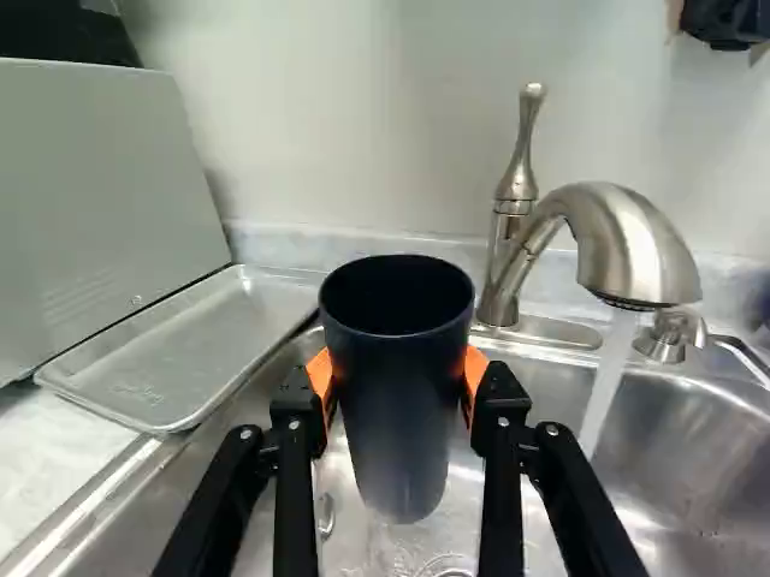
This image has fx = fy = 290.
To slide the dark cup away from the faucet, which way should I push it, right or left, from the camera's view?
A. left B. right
A
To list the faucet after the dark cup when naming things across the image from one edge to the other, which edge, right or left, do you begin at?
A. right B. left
B
